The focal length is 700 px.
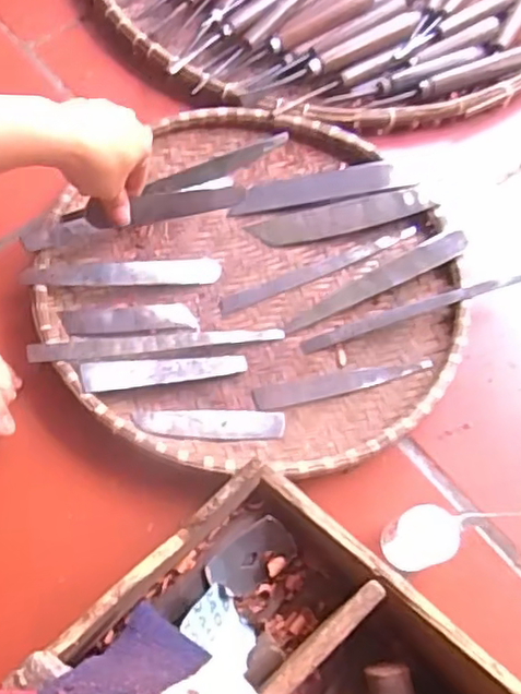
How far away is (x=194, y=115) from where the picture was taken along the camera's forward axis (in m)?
0.627

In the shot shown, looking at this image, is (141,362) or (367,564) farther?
(141,362)

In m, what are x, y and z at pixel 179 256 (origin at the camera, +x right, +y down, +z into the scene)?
(-0.071, -0.077, 0.589)

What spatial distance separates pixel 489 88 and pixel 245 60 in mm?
227

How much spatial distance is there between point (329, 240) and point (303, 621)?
1.013 ft

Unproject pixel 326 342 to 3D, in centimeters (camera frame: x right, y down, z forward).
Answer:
(5.0, -0.4, 56.6)

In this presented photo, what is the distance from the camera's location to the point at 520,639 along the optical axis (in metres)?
0.496

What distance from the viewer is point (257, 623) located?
1.408 ft

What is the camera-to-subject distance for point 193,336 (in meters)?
0.546

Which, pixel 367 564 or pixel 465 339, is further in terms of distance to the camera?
pixel 465 339

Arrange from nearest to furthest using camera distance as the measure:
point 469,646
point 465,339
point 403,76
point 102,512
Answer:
1. point 469,646
2. point 102,512
3. point 465,339
4. point 403,76

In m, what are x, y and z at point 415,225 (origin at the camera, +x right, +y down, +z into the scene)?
(0.129, -0.104, 0.612)

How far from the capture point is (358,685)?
42.1cm

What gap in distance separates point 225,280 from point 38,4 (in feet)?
1.263

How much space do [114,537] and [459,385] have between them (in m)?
0.287

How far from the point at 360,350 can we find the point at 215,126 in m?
0.248

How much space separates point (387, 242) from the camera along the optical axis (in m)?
0.606

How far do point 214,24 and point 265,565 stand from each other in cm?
51.6

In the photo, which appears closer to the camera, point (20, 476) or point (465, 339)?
point (20, 476)

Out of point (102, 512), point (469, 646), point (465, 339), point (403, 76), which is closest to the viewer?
point (469, 646)

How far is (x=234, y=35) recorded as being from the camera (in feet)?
2.200

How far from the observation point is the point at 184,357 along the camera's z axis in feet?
1.784

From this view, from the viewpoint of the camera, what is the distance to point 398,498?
0.523m
